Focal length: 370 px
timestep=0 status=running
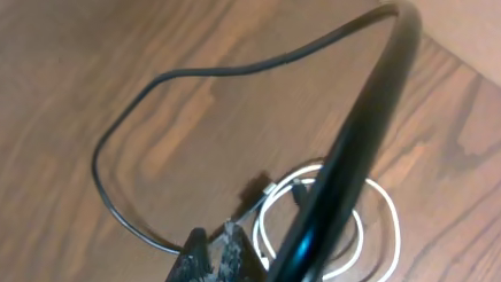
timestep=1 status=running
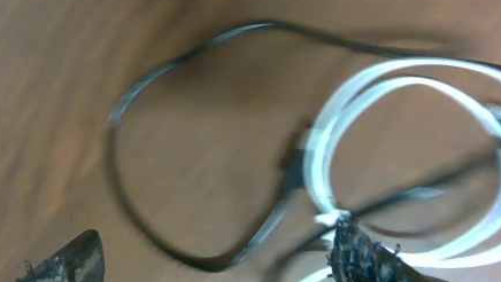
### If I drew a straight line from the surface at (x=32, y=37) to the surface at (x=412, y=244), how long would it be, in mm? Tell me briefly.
Roughly 264 millimeters in a straight line.

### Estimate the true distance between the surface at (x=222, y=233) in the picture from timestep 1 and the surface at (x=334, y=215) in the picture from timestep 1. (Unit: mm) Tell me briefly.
Best guess: 64 millimeters.

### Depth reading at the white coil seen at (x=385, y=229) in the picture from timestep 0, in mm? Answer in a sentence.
Its depth is about 348 millimeters.

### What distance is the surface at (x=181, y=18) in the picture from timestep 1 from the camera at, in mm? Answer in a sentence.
That's 225 millimeters.

